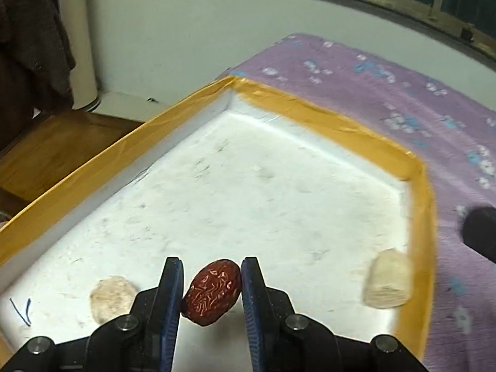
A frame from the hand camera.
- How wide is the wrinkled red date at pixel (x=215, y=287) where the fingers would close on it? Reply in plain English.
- About 1.8 centimetres across.
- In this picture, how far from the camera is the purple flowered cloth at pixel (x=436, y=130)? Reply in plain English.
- The camera is 34.7 centimetres from the purple flowered cloth at pixel (x=436, y=130).
